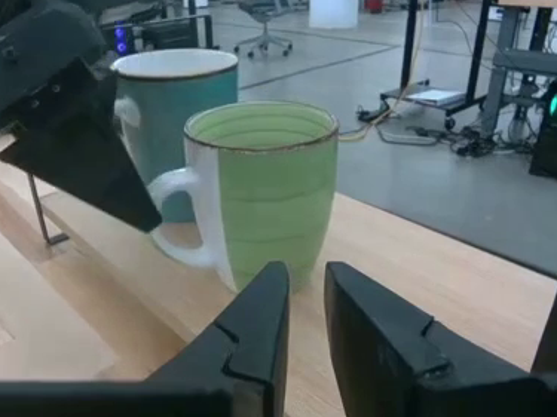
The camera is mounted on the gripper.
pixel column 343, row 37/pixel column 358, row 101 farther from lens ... pixel column 343, row 37
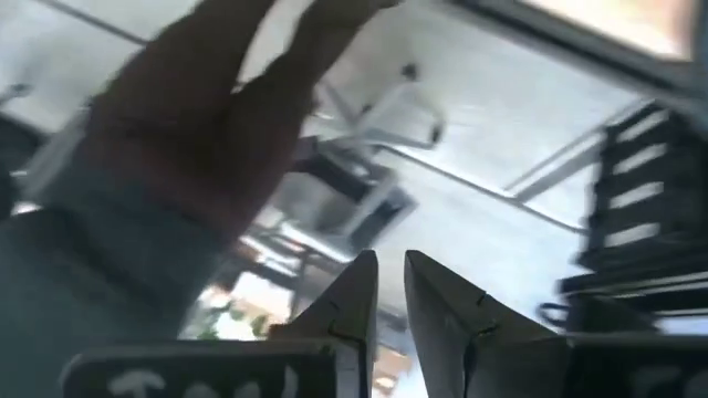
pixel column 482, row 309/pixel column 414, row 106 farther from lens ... pixel column 414, row 106
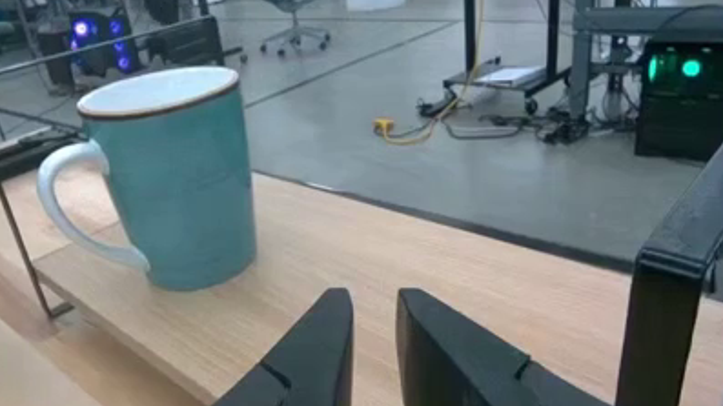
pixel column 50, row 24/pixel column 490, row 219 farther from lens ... pixel column 50, row 24
